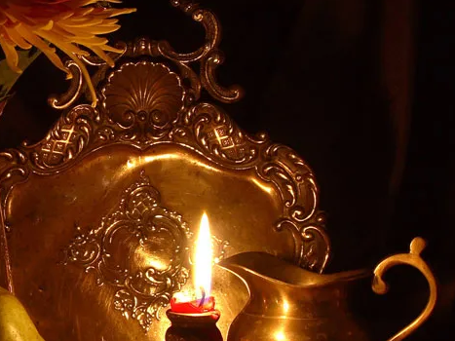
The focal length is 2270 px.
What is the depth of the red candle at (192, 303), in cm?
120.8
